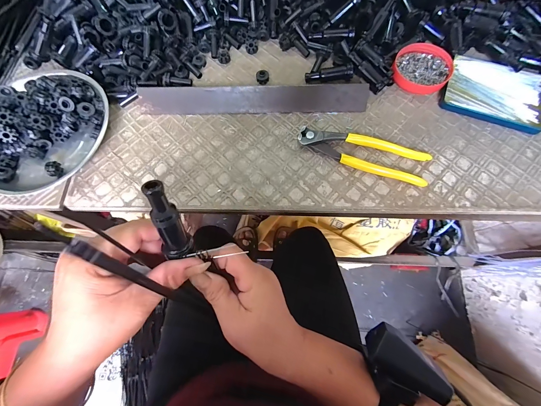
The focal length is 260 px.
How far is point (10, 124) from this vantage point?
339 mm

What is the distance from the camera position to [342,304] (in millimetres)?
476

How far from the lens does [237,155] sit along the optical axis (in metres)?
0.348

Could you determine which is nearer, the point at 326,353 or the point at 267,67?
the point at 326,353

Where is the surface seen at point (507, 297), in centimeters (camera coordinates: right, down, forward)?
(76.6, 30.5, 83.7)

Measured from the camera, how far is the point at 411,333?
98.2 centimetres

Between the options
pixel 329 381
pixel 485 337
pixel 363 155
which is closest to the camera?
pixel 329 381

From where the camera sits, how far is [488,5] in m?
0.374

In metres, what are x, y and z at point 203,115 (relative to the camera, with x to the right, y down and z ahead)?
(-0.097, -0.126, 0.372)

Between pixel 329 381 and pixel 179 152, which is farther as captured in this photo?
pixel 179 152

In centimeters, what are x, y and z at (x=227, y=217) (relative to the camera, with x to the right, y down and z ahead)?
(-18.8, 6.2, 113.4)

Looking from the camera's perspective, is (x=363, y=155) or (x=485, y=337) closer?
(x=363, y=155)

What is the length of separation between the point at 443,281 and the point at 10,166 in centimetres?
126.2

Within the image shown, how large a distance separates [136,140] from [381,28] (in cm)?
38.8

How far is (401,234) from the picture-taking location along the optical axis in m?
0.982

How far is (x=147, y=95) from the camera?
0.366 m

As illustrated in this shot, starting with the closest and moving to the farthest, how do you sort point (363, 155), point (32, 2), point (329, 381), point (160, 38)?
point (329, 381)
point (363, 155)
point (160, 38)
point (32, 2)

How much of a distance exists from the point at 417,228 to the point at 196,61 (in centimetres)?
107.8

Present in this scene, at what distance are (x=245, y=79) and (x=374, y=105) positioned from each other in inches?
7.66

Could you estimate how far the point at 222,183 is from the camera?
0.335 m

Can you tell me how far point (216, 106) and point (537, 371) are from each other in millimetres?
1089

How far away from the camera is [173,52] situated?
1.275ft

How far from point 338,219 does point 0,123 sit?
934 millimetres
